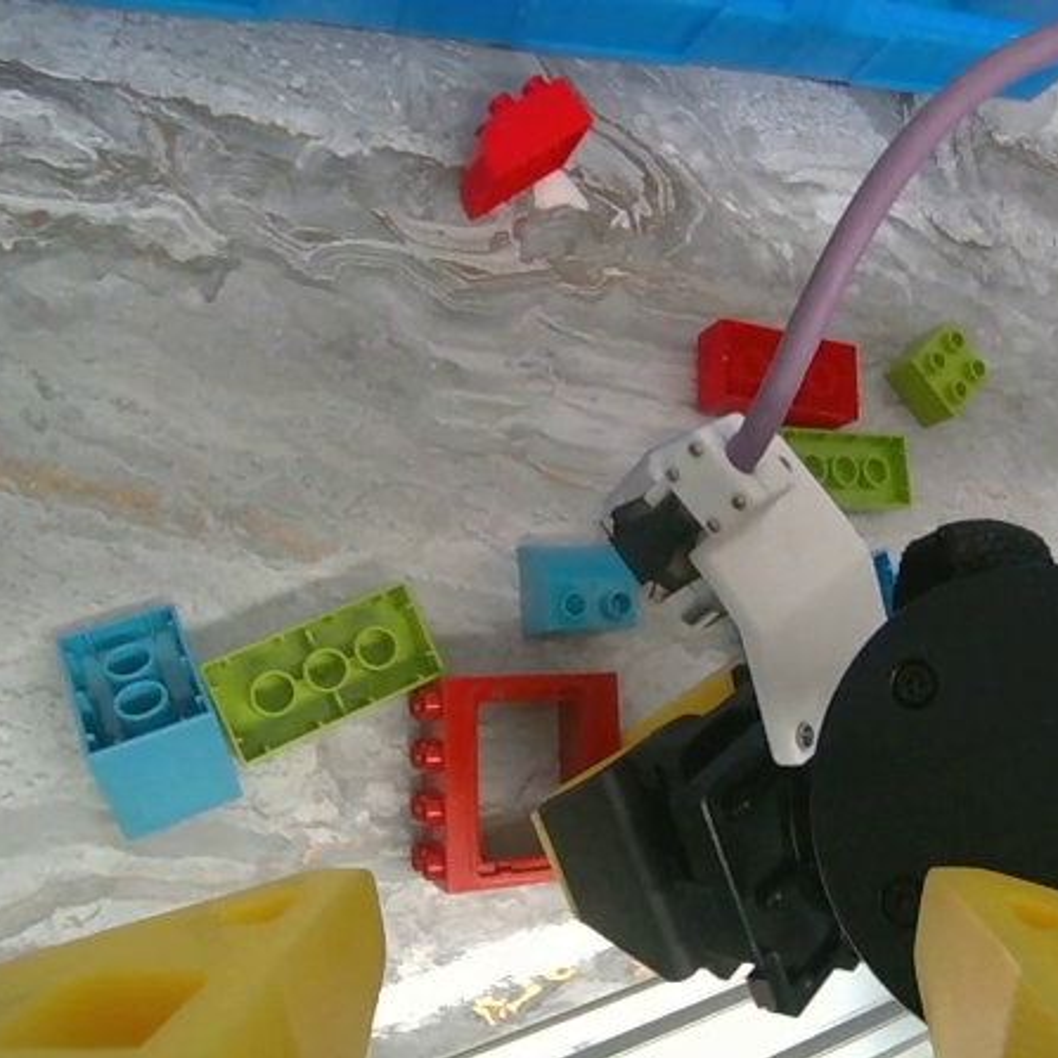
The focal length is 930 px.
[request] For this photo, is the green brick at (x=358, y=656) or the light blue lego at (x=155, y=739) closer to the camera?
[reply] light blue lego
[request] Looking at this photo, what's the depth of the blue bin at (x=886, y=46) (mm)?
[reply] 371
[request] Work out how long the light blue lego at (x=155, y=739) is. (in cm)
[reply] 6.1
